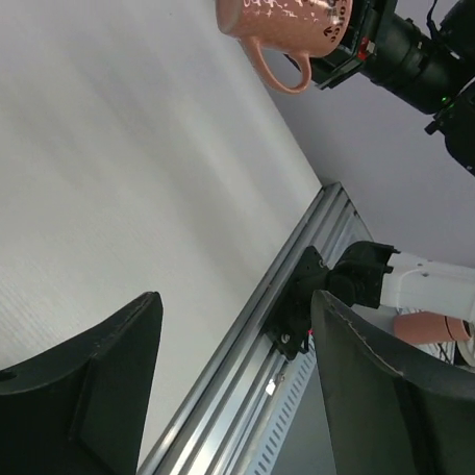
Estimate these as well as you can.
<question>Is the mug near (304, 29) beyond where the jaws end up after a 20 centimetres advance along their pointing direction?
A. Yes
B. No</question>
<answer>A</answer>
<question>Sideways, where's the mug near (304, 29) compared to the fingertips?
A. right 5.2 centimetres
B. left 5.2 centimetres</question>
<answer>A</answer>
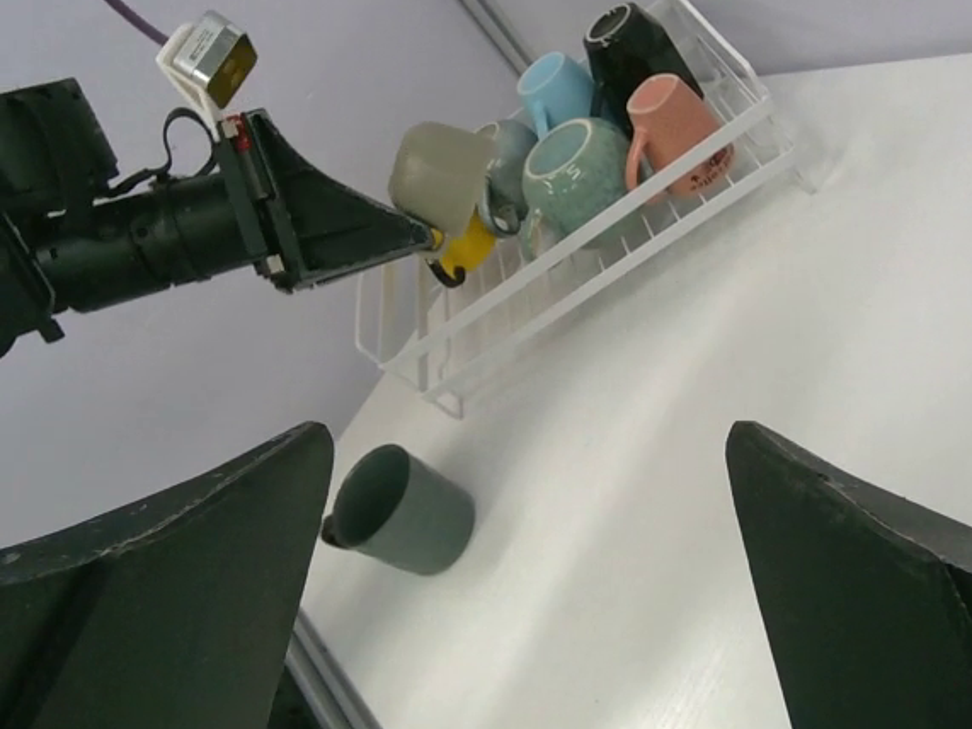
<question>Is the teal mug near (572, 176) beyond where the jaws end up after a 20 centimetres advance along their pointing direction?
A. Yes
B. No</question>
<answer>A</answer>
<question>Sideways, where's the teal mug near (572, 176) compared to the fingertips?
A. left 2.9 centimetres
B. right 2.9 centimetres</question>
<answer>B</answer>
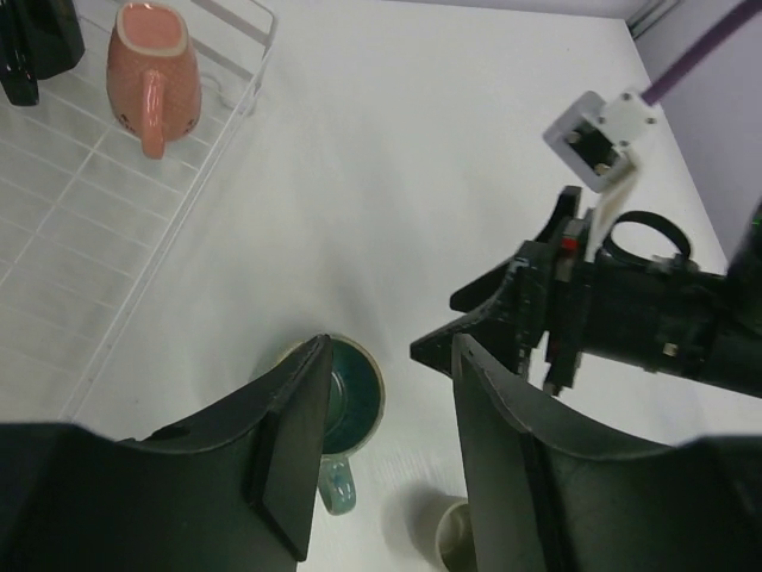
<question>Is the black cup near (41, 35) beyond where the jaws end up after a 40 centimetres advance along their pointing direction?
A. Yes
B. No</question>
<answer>B</answer>
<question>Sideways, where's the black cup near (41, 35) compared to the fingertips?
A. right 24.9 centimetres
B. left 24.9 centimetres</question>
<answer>B</answer>
